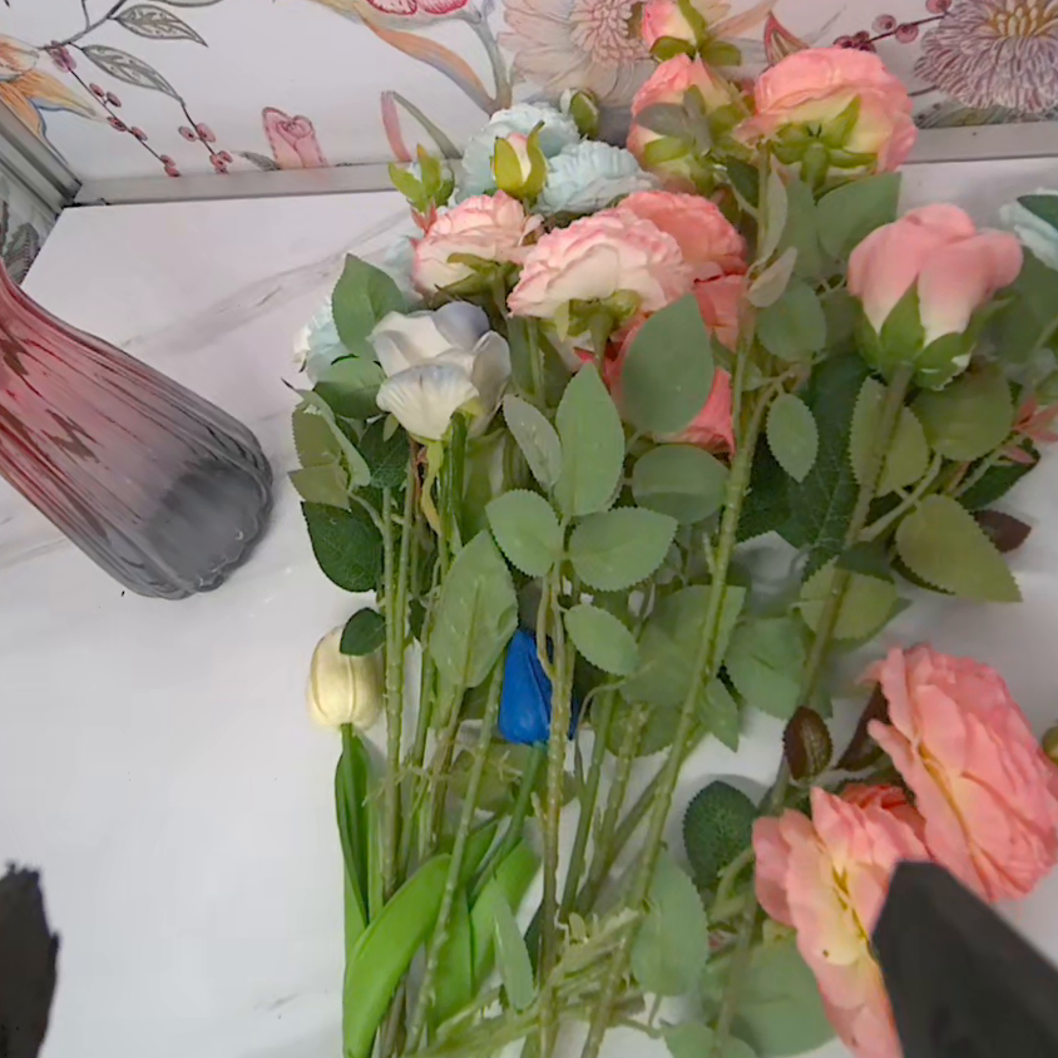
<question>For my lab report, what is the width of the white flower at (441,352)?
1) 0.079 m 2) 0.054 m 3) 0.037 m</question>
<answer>2)</answer>
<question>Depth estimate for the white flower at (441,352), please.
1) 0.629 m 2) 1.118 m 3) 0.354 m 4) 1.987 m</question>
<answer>3)</answer>
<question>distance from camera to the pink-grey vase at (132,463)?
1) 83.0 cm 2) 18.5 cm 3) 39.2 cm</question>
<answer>3)</answer>
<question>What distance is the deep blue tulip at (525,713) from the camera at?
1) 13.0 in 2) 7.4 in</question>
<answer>1)</answer>
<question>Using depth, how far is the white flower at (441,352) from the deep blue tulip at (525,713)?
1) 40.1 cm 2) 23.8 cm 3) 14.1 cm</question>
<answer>3)</answer>
